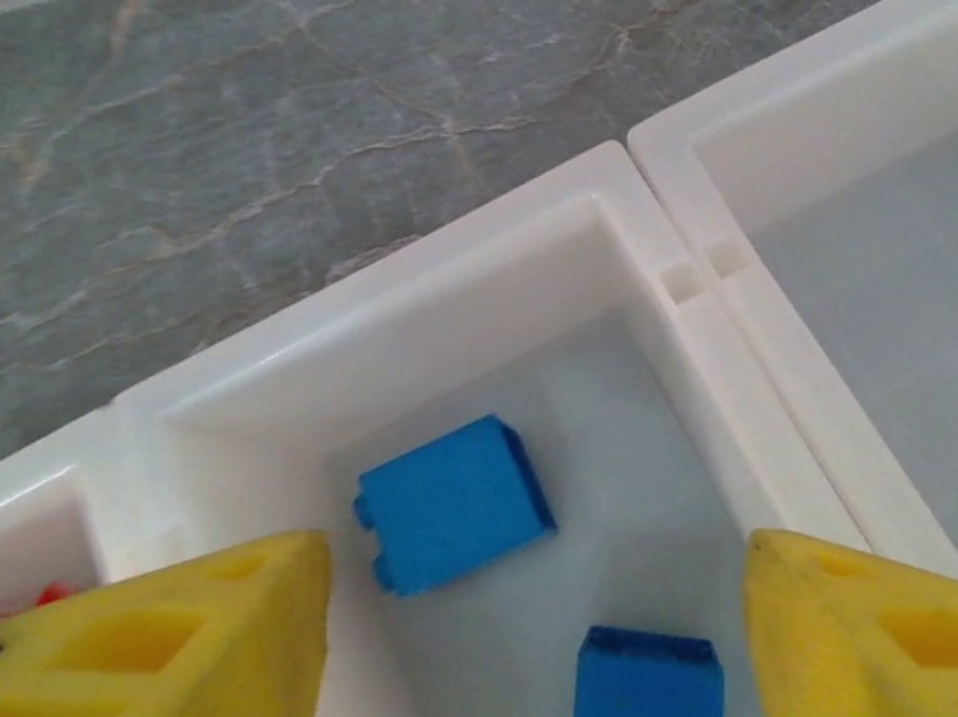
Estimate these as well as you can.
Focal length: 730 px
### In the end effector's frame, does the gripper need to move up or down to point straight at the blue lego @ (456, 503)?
down

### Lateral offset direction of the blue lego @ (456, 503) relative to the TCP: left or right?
left

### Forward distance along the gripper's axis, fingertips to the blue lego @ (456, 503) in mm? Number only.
69

